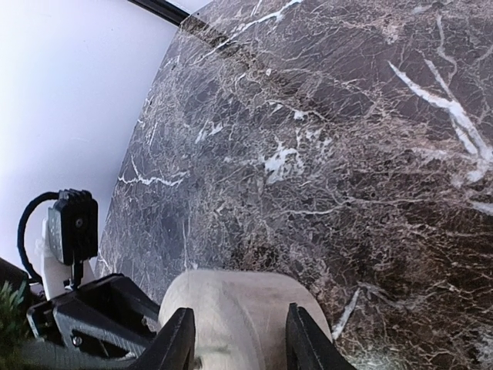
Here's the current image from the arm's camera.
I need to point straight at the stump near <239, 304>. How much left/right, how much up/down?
0.1cm left, then 0.2cm up.
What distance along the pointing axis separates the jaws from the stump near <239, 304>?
0.6cm.
